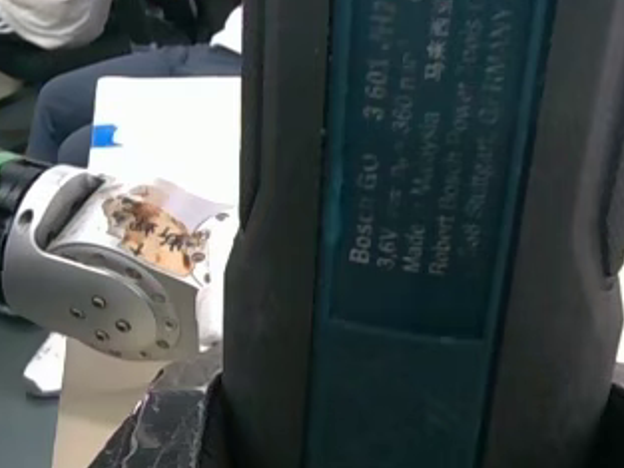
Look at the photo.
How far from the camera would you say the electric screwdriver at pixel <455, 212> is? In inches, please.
2 inches
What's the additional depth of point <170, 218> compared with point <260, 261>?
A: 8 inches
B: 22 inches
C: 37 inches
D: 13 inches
A
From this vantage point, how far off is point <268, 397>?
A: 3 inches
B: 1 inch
A
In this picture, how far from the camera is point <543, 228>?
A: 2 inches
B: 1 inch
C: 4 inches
A
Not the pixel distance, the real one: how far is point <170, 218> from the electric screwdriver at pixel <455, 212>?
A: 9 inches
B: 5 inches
A
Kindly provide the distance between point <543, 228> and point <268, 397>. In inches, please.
1 inch
